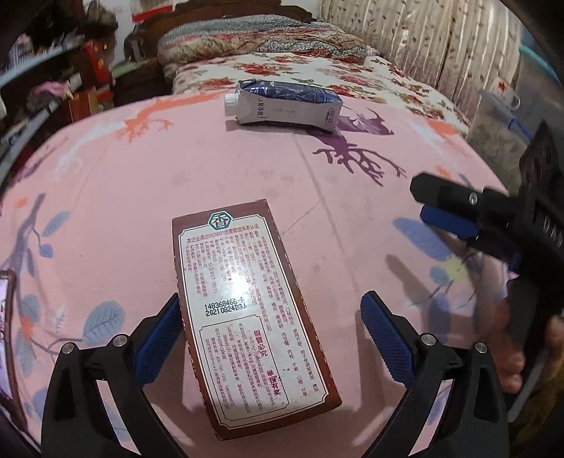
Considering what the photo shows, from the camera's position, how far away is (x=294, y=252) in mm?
140

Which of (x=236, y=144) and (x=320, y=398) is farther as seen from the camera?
(x=236, y=144)

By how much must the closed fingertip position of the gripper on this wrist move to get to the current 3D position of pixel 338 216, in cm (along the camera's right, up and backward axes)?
(4.8, 5.0, -3.1)

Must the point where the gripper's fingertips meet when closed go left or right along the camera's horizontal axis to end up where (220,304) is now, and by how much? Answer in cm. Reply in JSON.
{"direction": "left", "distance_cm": 2.6}

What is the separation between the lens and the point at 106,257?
0.403 feet

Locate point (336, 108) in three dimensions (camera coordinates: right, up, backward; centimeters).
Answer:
(6.9, 14.6, -21.0)

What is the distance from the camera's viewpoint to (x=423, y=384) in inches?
1.69

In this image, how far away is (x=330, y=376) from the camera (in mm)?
80

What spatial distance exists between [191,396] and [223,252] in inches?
3.26

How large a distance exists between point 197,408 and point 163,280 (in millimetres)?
80

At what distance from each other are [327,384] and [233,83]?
0.731m

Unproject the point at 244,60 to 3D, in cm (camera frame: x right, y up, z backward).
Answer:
(-15.7, 86.5, -79.4)

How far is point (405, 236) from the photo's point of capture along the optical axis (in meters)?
0.158

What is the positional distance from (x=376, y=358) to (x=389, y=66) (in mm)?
1697

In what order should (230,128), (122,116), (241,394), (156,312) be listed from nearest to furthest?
(241,394) → (156,312) → (230,128) → (122,116)

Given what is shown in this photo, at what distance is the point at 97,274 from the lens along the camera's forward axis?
11.4cm

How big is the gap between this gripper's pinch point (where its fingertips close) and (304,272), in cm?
2.1

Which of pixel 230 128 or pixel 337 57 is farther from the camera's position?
pixel 337 57

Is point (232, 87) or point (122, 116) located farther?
point (232, 87)

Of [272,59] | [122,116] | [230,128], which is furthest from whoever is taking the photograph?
[272,59]

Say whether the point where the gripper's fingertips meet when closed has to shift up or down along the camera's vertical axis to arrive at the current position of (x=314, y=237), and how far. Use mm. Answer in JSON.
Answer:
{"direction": "up", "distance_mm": 34}

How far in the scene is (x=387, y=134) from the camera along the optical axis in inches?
10.71

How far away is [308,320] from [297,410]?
4.3 centimetres

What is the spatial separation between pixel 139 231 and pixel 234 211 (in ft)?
0.262

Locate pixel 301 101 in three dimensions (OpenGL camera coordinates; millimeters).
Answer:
(28, 147, -203)

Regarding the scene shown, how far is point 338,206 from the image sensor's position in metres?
0.167

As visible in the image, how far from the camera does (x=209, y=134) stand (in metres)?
0.217
